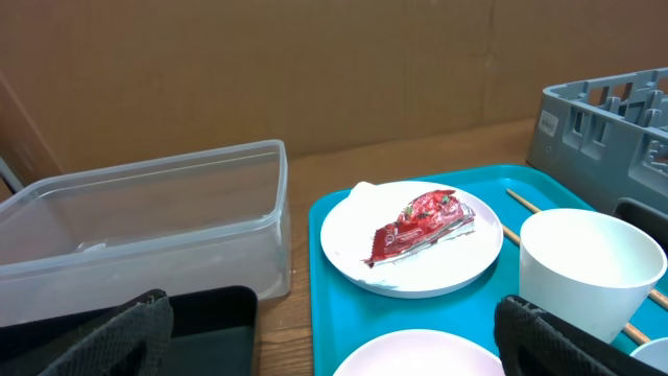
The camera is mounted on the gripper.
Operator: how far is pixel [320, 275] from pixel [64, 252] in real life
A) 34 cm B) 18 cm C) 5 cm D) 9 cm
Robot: A
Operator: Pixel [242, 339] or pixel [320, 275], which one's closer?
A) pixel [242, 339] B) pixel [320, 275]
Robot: A
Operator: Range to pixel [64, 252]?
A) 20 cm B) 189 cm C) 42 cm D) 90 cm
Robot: C
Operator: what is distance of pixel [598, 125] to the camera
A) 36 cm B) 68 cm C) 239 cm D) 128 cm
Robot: A
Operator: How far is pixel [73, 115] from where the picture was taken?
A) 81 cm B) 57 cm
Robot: B
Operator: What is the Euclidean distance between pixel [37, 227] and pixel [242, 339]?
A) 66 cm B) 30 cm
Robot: B
